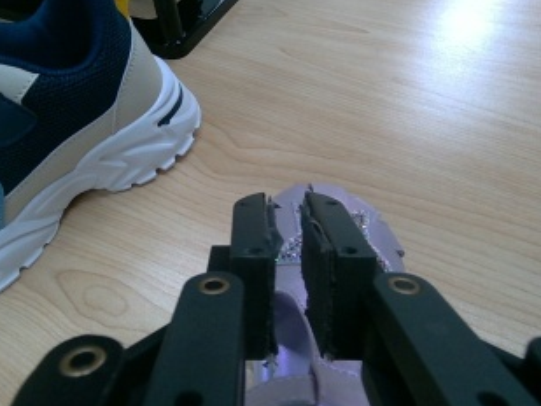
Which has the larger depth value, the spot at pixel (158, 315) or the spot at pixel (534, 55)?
spot at pixel (534, 55)
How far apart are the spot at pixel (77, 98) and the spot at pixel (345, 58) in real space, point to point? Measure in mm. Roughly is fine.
207
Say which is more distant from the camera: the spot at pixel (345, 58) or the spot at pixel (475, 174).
spot at pixel (345, 58)
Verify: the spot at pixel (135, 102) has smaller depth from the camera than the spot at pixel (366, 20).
Yes.
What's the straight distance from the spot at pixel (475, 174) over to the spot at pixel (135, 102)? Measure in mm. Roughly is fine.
200
